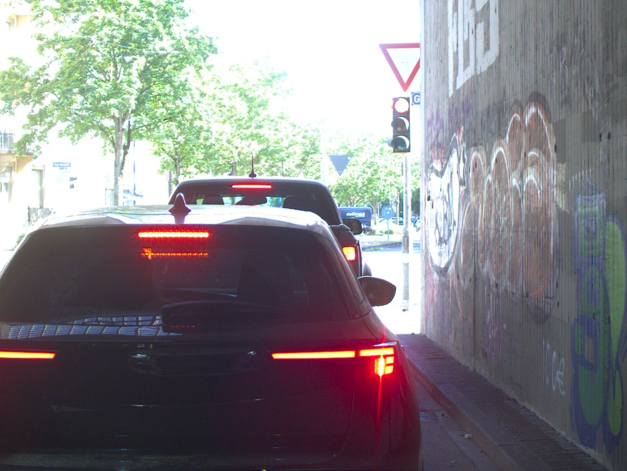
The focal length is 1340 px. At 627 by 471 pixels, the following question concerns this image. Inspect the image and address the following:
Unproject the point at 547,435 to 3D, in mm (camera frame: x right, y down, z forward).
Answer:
(1505, 1277, 8670)

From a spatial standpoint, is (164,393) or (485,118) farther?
(485,118)

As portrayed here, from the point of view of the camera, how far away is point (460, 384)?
11.3 metres

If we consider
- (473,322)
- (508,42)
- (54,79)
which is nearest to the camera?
(508,42)

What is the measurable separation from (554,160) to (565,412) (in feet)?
5.45

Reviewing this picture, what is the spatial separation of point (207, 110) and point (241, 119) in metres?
7.40

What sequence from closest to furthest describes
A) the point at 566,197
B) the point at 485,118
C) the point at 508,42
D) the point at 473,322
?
1. the point at 566,197
2. the point at 508,42
3. the point at 485,118
4. the point at 473,322

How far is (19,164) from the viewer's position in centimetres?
6187

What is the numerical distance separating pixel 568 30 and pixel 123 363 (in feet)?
16.8

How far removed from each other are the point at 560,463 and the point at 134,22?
184 ft

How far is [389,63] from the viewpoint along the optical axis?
19618 mm

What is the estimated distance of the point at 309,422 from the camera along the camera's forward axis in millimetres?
4332

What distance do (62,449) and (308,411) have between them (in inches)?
31.5

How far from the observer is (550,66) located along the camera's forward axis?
9122 millimetres

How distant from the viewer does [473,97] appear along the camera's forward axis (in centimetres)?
1266

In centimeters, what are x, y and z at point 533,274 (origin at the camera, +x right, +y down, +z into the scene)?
(160, 28, 979)

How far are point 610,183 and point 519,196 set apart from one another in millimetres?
2865

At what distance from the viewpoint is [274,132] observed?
78.9m

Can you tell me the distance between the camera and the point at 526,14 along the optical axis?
32.6ft

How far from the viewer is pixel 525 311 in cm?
1002

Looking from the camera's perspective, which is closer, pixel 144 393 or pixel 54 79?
pixel 144 393

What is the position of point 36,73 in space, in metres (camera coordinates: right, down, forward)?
(-11.56, -6.69, 55.92)

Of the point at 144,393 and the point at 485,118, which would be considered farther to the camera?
the point at 485,118
